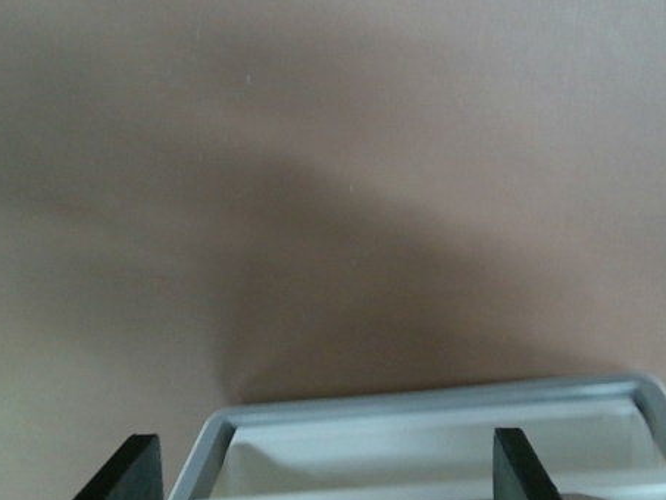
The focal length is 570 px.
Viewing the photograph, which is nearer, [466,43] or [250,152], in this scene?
[466,43]

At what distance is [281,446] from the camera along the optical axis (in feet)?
1.19

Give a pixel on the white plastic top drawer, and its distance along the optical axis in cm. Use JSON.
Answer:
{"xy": [421, 461], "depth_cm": 33.5}

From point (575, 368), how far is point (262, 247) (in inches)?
7.95

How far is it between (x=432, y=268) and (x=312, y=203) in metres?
0.08

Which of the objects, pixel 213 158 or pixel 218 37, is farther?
pixel 213 158

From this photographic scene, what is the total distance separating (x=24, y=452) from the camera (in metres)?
0.45

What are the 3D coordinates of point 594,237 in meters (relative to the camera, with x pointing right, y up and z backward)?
(0.142, 0.007, -0.301)

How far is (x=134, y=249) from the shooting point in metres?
0.35

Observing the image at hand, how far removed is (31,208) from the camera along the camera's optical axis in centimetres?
34.9

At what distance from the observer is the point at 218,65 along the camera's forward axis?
0.29m

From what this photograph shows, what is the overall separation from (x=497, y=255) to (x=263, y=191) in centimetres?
13.5

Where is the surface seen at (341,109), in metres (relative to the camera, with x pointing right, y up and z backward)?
(0.005, 0.073, -0.292)

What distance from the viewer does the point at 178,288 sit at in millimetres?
358

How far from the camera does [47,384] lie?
0.41 m

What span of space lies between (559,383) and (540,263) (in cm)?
8.1

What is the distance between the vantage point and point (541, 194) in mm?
295

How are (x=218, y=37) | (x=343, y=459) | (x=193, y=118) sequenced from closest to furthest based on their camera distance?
(x=218, y=37), (x=193, y=118), (x=343, y=459)
